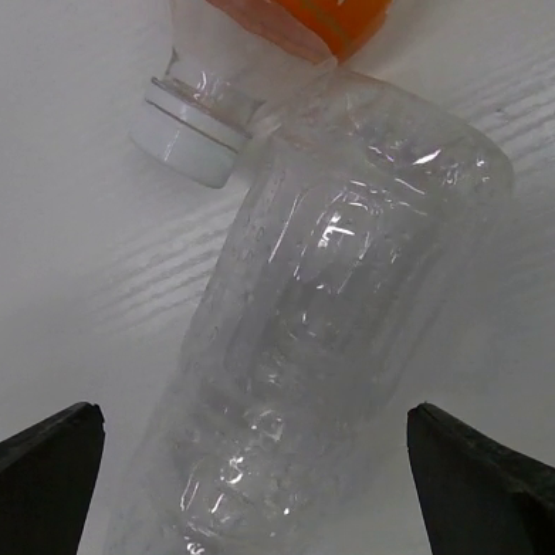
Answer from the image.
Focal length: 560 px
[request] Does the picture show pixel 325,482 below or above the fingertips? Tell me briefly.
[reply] Pixel 325,482 appears below the fingertips in the picture.
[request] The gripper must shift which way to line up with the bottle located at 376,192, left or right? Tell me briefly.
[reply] Right, that's it.
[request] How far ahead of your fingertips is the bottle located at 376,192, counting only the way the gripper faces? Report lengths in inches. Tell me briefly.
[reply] That'd be 1.3 inches.
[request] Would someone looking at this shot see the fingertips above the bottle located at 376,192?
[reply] No.
